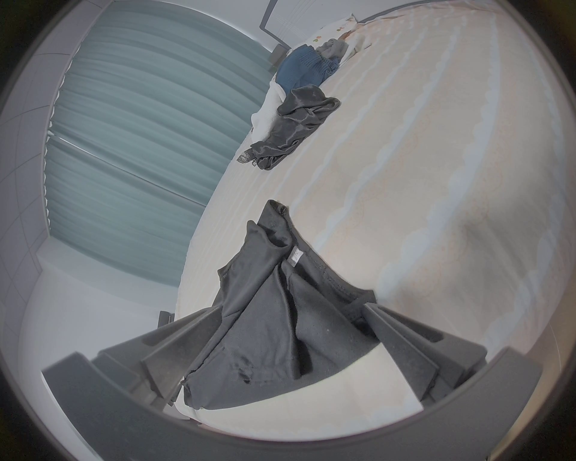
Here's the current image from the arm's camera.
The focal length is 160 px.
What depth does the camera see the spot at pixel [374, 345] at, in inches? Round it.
About 3 inches.
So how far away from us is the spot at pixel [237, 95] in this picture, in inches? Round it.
It's about 43 inches away.
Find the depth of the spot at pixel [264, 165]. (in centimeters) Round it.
Maybe 35 centimeters.
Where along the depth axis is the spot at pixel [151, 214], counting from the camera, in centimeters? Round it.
It's roughly 139 centimeters from the lens.
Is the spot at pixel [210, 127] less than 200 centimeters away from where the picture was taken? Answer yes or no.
Yes
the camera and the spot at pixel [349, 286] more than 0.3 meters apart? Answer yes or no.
No
